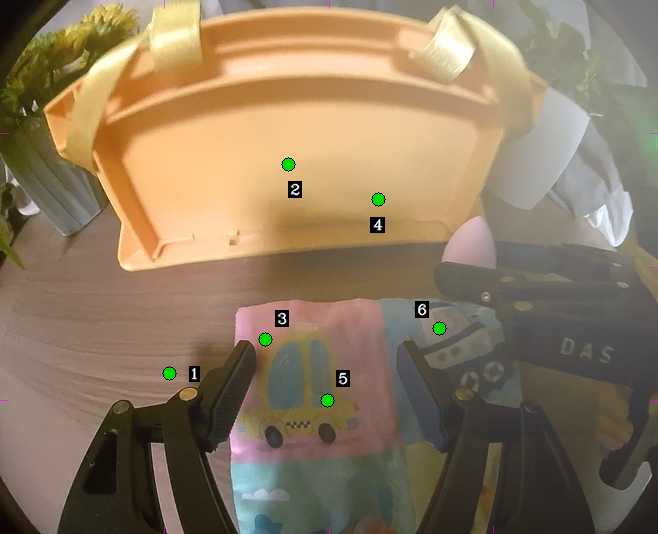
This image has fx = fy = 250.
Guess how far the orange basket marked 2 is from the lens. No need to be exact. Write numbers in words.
Twelve centimetres
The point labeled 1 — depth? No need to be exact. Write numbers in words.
Eleven centimetres
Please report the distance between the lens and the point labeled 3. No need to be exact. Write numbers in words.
Twelve centimetres
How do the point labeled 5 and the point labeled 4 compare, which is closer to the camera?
The point labeled 5
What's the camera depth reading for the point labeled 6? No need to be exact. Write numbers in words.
Twelve centimetres
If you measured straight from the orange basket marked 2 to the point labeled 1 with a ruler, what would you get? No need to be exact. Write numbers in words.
Thirteen centimetres
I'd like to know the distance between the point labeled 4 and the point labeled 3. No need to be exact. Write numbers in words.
Eleven centimetres
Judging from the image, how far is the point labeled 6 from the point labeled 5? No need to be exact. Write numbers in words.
Seven centimetres
